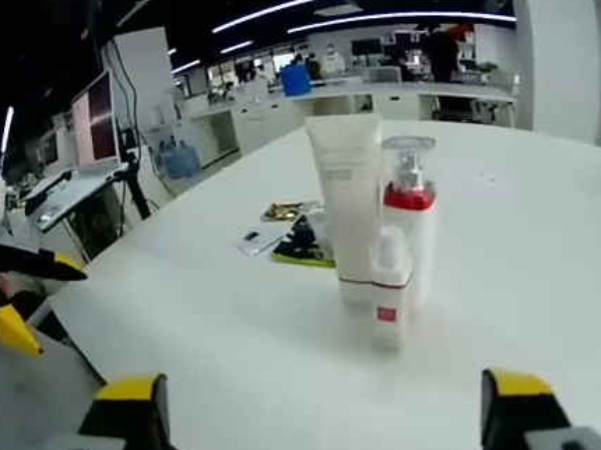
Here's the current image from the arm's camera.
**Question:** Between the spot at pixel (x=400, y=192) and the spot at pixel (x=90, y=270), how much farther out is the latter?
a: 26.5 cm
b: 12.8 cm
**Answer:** a: 26.5 cm

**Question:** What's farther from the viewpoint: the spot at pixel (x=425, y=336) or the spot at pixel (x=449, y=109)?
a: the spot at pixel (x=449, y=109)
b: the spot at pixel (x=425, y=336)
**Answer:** a: the spot at pixel (x=449, y=109)

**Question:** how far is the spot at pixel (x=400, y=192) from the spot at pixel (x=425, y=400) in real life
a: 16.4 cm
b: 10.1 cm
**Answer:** a: 16.4 cm

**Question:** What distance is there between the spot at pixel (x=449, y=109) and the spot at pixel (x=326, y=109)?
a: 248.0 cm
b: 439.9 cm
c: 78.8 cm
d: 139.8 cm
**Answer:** d: 139.8 cm

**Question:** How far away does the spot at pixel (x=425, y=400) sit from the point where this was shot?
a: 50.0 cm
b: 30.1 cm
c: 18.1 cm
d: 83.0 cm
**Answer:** c: 18.1 cm

